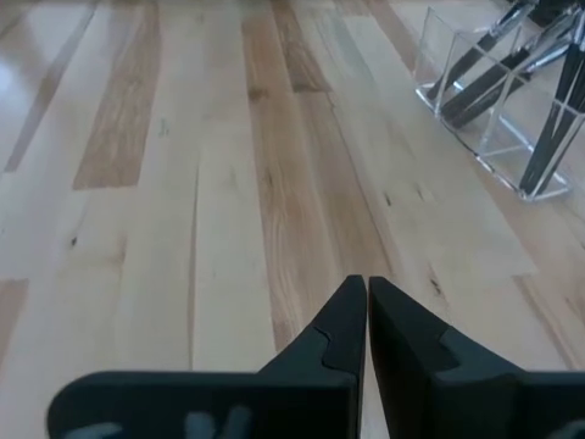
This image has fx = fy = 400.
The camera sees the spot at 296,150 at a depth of 12.9 in.
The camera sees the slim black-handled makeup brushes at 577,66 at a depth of 10.7 in.
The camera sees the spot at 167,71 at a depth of 16.2 in.
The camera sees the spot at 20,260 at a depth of 10.0 in.
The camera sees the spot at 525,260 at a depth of 9.8 in.
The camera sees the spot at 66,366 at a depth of 8.2 in.
